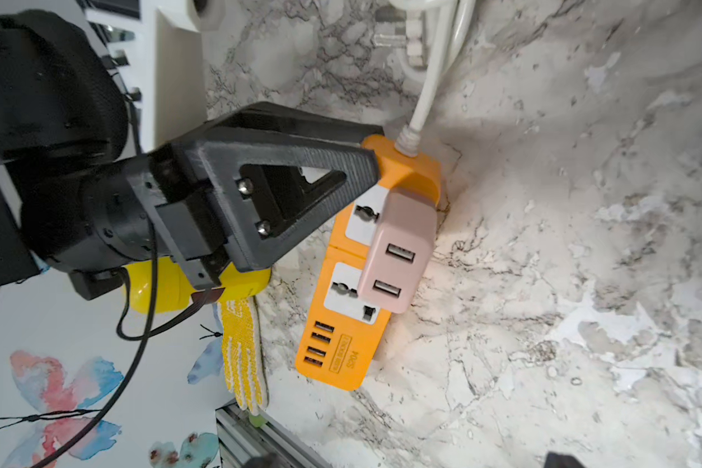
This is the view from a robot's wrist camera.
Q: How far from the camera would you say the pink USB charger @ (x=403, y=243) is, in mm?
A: Roughly 160 mm.
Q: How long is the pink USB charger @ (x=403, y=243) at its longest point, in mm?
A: Estimated 52 mm.
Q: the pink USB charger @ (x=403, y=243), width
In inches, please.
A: I'd say 1.0 in.
